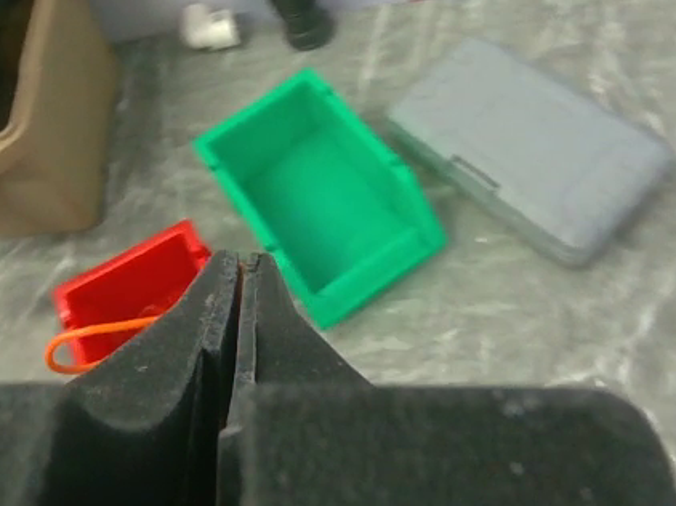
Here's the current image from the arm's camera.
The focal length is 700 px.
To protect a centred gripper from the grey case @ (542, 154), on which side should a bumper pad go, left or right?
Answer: Right
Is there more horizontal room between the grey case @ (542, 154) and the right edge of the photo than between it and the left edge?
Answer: No
